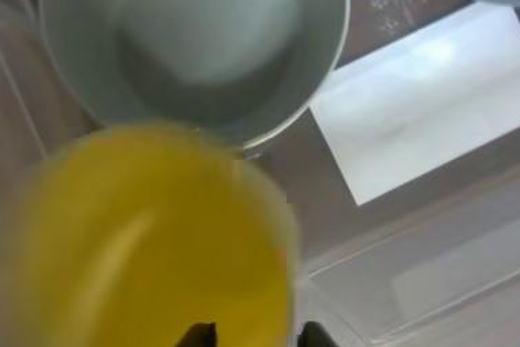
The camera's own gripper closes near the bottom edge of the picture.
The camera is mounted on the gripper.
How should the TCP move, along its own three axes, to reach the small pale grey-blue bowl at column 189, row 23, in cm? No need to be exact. The gripper should go 3 centimetres to the left, 5 centimetres up and 16 centimetres forward.
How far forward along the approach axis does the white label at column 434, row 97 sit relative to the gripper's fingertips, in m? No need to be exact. Roughly 0.16 metres ahead of the tips.
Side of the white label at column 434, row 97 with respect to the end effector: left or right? Right, judging by the image.
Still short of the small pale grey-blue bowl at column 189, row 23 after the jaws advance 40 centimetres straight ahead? Nope
